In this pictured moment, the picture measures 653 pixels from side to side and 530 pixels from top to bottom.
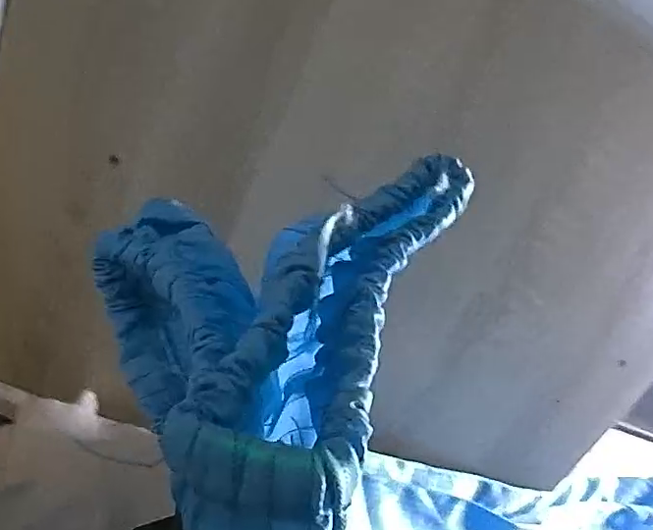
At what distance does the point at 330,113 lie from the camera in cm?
30.9

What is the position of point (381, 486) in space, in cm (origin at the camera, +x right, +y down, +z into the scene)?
(4.5, 16.5, 43.4)

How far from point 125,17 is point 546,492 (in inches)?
19.34

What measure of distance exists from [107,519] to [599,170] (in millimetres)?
345

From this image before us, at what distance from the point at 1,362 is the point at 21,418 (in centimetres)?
5.2

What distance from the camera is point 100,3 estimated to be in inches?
10.59

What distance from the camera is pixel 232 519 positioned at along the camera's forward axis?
72 millimetres

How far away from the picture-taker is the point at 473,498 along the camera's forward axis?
1.512ft

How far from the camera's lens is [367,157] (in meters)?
0.324

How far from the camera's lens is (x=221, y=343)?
90 mm

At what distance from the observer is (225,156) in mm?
317

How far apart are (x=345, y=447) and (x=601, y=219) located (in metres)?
0.328

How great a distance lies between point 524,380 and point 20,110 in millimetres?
372

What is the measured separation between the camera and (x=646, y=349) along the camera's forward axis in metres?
0.413

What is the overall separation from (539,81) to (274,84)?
14.4cm

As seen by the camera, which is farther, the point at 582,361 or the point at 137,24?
the point at 582,361

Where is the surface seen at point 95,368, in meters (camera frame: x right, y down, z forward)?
(-0.154, 0.069, 0.380)

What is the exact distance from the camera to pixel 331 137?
31.7 centimetres

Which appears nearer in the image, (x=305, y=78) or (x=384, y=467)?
(x=305, y=78)

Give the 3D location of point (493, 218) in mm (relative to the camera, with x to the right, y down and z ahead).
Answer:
(99, -28, 348)
